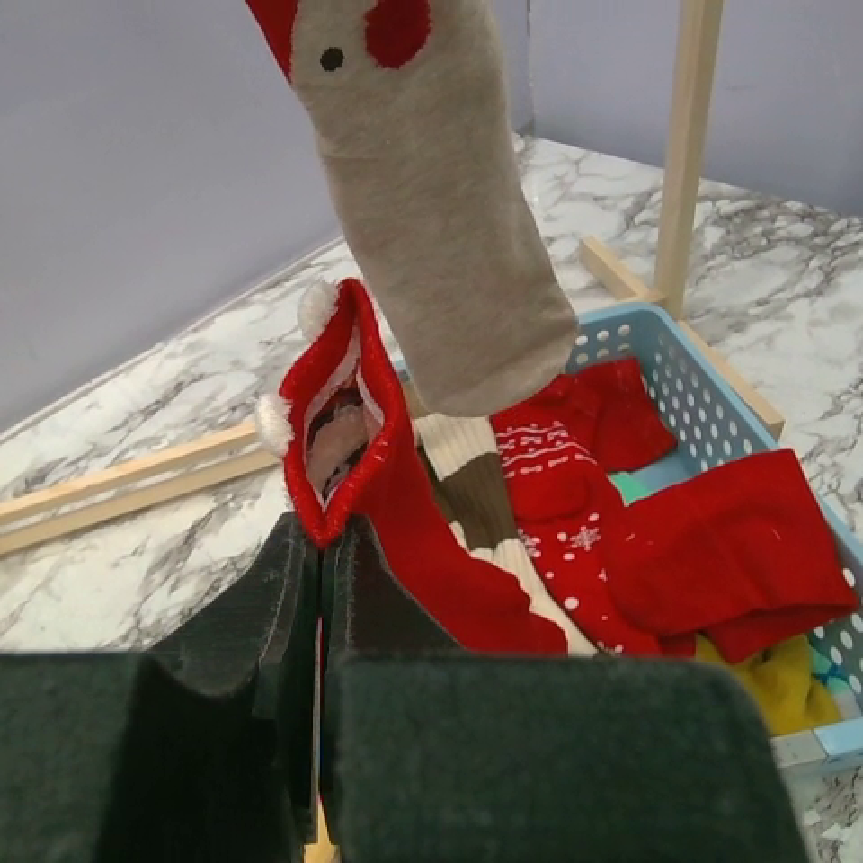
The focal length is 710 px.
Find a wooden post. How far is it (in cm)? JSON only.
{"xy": [693, 97], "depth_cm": 43.3}
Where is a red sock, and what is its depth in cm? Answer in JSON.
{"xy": [725, 556], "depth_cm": 34.0}
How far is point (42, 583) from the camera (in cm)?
51.7
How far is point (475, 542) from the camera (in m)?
0.40
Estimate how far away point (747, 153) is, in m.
0.72
